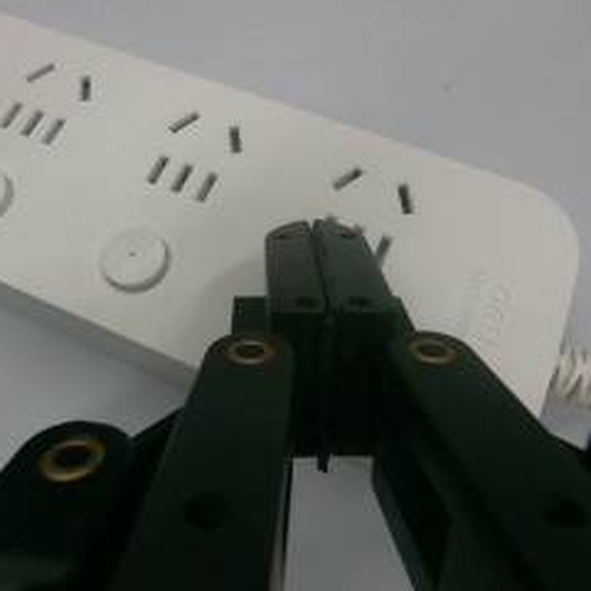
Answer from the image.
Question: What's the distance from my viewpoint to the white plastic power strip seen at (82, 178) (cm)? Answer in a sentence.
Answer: From the lens, the white plastic power strip seen at (82, 178) is about 12.5 centimeters away.

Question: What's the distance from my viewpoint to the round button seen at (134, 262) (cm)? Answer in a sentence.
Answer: From the lens, the round button seen at (134, 262) is about 11.5 centimeters away.

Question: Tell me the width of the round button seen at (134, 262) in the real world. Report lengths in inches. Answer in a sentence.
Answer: A gripper closing on the round button seen at (134, 262) needs an opening of about 0.6 inches.

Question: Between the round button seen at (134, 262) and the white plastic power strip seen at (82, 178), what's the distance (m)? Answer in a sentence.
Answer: A straight line from the round button seen at (134, 262) to the white plastic power strip seen at (82, 178) would be 0.027 meters long.

